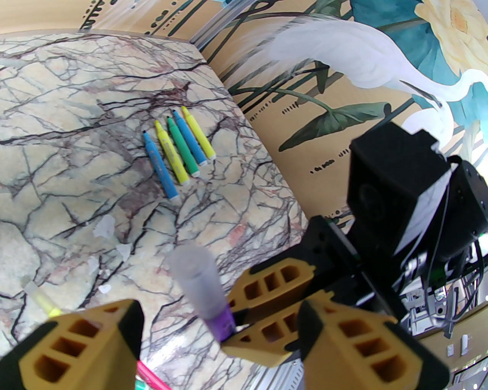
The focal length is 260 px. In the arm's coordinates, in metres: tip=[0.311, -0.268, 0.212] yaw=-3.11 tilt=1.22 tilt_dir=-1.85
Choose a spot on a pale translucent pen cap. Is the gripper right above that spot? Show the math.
Pale translucent pen cap: pixel (204, 278)
Going straight down, the gripper lands at: (208, 304)
Offset right in the image ≈ -0.017 m
Offset up in the image ≈ 0.005 m
Image right, in the arm's axes = (cos(yaw), sin(yaw)) = (cos(-3.11), sin(-3.11)) = (-1.000, -0.032)
Image up, in the arm's axes = (-sin(yaw), cos(yaw)) = (0.032, -1.000)
Move = offset right · image right + offset up · image up = -0.017 · (-1.000, -0.032) + 0.005 · (0.032, -1.000) = (0.017, -0.004) m
New position = tip + move = (0.311, -0.268) + (0.017, -0.004) = (0.328, -0.272) m
Distance to move = √(0.017² + (-0.004)²) = 0.017 m
Lined up (within 0.02 m)? 0.017 < 0.02, so yes
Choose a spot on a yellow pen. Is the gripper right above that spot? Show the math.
Yellow pen: pixel (166, 144)
Going straight down, the gripper lands at: (208, 304)
Offset right in the image ≈ 0.068 m, after correcting for the viewing angle (in raw pixels, the point is left of the landing spot)
Offset up in the image ≈ 0.277 m
Image right, in the arm's axes = (cos(yaw), sin(yaw)) = (cos(-3.11), sin(-3.11)) = (-1.000, -0.032)
Image up, in the arm's axes = (-sin(yaw), cos(yaw)) = (0.032, -1.000)
Move = offset right · image right + offset up · image up = 0.068 · (-1.000, -0.032) + 0.277 · (0.032, -1.000) = (-0.059, -0.279) m
New position = tip + move = (0.311, -0.268) + (-0.059, -0.279) = (0.252, -0.547) m
Distance to move = √((-0.059)² + (-0.279)²) = 0.285 m
Lined up (within 0.02 m)? 0.285 ≥ 0.02, so no
